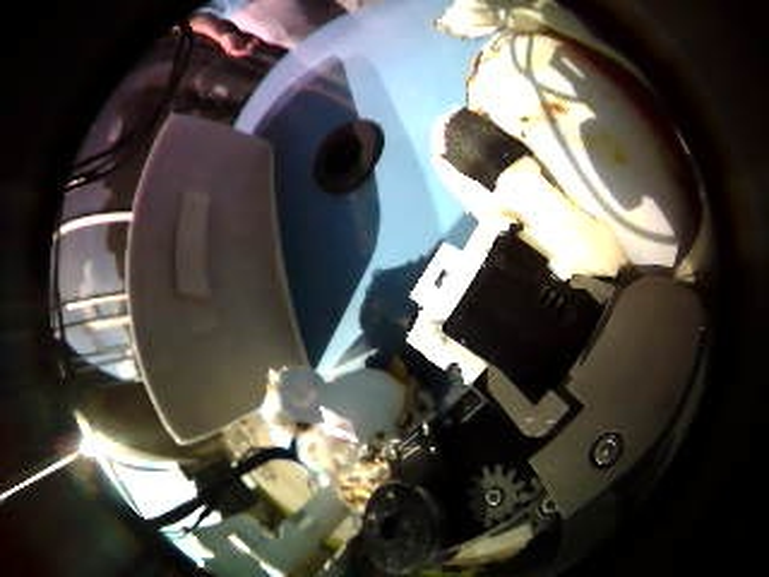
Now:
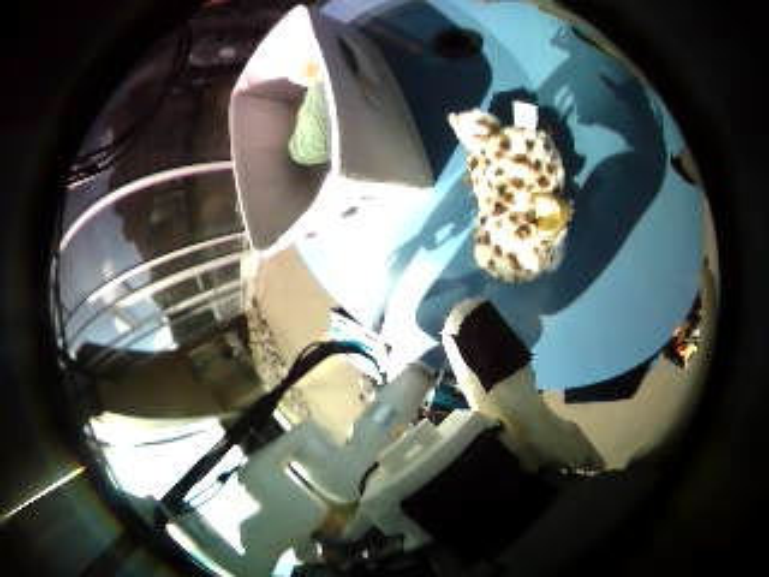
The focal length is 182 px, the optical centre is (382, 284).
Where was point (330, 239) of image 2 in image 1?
hidden
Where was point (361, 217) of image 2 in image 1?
hidden
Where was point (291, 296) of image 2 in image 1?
hidden
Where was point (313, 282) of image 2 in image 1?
hidden
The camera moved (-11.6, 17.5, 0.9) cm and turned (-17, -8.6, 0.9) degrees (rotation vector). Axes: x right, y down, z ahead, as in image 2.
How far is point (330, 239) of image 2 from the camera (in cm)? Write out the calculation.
Match in image 1: hidden, so can't triangulate
Depth by eye: about 36.9 cm
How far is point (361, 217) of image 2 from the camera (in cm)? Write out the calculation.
Match in image 1: hidden, so can't triangulate
Depth by eye: about 30.1 cm
